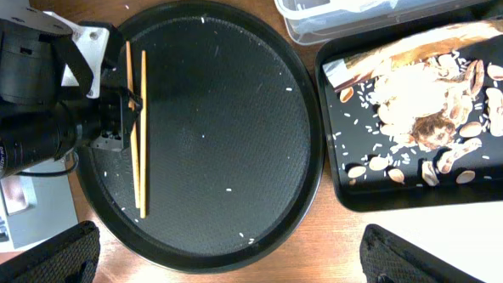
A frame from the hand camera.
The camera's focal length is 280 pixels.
what depth is the black tray at (x=235, y=131) at
I need it in mm. Answer: 362 mm
Is the gripper lined up with the black tray at (x=235, y=131) to within 50 mm? True or false? Answer: False
